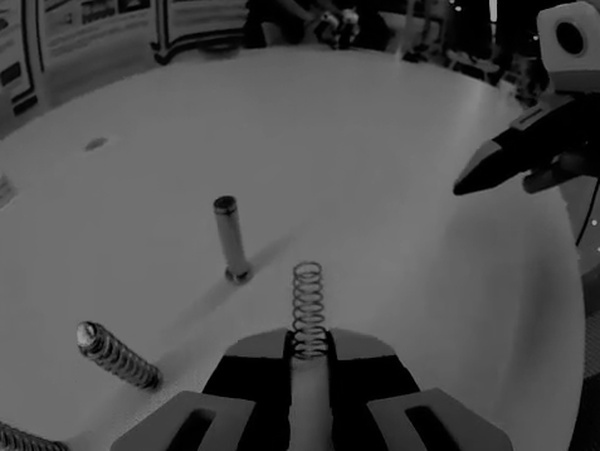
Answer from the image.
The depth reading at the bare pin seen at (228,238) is 133 mm.
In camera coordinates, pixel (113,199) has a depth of 209 mm.
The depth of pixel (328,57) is 864 mm.
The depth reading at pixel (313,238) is 188 mm.
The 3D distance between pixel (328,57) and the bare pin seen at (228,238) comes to 984 mm.
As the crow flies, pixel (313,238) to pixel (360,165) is 117 mm.
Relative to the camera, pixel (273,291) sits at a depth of 156 mm.
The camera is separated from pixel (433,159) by 286 mm.
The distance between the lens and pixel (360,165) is 265 mm.
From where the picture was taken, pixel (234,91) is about 453 mm away.
